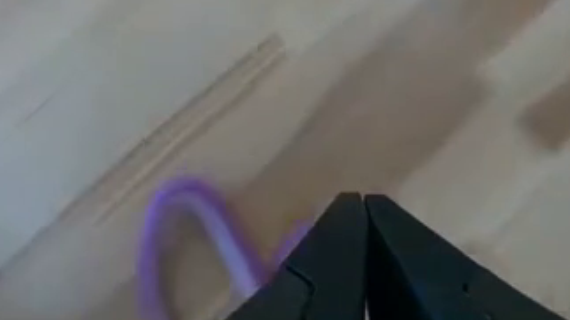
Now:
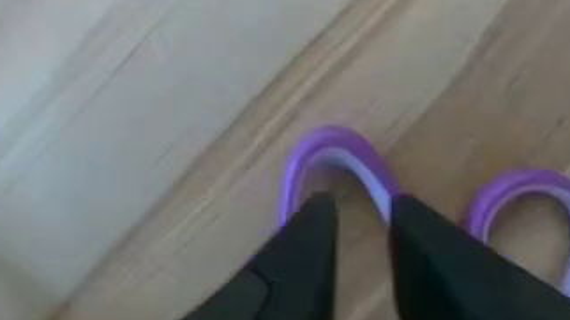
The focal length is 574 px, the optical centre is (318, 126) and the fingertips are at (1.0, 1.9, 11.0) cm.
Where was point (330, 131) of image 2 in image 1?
[187, 179]
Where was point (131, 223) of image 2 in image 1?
[24, 242]
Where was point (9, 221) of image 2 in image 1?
out of view
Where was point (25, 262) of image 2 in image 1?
out of view
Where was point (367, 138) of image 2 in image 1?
[216, 188]
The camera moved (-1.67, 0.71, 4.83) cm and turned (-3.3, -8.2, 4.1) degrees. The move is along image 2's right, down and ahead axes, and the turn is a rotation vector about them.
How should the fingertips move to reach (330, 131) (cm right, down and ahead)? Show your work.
Match in image 1: (187, 179)
Lens distortion: small
Corrected for the turn = (187, 179) rotated by (3.3, 8.2, -4.1) degrees = (274, 151)
Shift in x = 274 - 330 = -56 px
Pixels from centre = 274 - 318 = -44 px
Depth = (focal length · move right - pixels from centre · move ahead) / shift = (574 · (-1.67) - (-44) · 4.83) / (-56) = (-958.58 - (-212.52)) / (-56) = -746.06 / (-56) = 13.3 cm
Right of the camera = (x - centre x) · depth / focal length = (330 - 318) · 13.3 / 574 = 0.3 cm
Down from the camera = (y - centre y) · depth / focal length = (131 - 126) · 13.3 / 574 = 0.1 cm
From the fingertips = (right, down, depth) - fingertips = (0.3, 0.1, 13.3) - (1.0, 1.9, 11.0) = (-0.7, -1.8, 2.3) cm
Between the fingers? no
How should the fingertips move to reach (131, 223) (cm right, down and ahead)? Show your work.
Match in image 1: (24, 242)
Lens distortion: small
Corrected for the turn = (24, 242) rotated by (3.3, 8.2, -4.1) degrees = (131, 219)
Shift in y = 219 - 223 = -4 px, too small to triangulate
Estimated depth ≈ 13.8 cm
Right of the camera = (x - centre x) · depth / focal length = (131 - 318) · 13.8 / 574 = -4.5 cm
Down from the camera = (y - centre y) · depth / focal length = (223 - 126) · 13.8 / 574 = 2.3 cm
From the fingertips = (right, down, depth) - fingertips = (-4.5, 2.3, 13.8) - (1.0, 1.9, 11.0) = (-5.5, 0.4, 2.8) cm
Between the fingers? no
